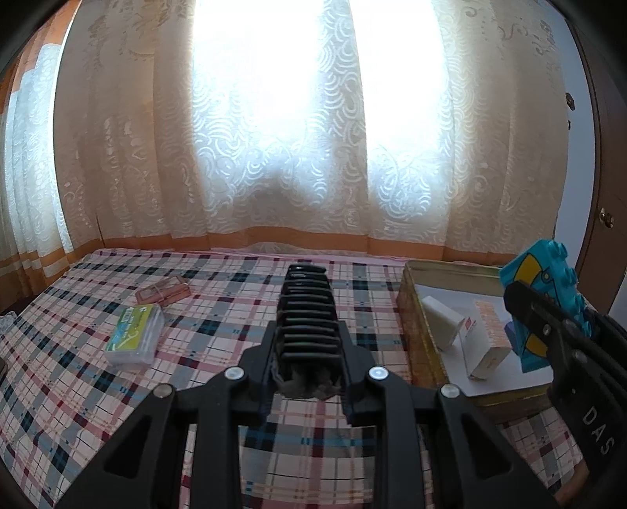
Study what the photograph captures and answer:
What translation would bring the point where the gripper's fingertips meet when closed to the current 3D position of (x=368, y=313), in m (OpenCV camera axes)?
(0.072, 0.018, 0.139)

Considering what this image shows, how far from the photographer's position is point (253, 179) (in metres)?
0.38

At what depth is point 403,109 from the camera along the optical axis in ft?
0.88

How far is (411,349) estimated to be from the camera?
0.661 feet

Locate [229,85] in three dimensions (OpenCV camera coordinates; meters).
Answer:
(-0.117, -0.277, 0.271)

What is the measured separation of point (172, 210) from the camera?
0.38 m

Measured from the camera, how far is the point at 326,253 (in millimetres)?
396

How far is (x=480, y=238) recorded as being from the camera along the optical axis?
359 mm

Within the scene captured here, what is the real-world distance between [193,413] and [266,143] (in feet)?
1.27

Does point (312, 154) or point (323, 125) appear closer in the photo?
point (323, 125)

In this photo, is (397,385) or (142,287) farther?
(142,287)

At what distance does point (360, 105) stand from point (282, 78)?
128 mm

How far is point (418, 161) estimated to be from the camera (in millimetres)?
303

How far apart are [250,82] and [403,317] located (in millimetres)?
398

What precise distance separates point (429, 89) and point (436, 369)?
0.36 meters

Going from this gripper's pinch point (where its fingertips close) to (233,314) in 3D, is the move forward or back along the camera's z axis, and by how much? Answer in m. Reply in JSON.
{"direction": "forward", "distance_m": 0.134}

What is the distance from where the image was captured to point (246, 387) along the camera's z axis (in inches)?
2.85

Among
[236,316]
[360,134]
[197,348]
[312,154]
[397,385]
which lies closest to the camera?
[397,385]

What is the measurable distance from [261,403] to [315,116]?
1.131 feet

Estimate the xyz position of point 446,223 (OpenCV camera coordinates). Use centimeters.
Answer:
(23.9, -7.6, 35.6)

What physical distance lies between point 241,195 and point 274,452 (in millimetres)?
363

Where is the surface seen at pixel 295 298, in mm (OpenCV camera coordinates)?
(-5, 14, 110)

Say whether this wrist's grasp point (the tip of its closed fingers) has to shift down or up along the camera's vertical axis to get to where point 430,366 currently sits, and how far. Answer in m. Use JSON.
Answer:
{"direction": "down", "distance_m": 0.038}

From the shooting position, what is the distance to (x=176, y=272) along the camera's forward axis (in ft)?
1.14

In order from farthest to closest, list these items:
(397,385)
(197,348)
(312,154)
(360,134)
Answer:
(312,154) → (360,134) → (197,348) → (397,385)

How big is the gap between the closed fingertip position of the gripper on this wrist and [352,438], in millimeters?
95
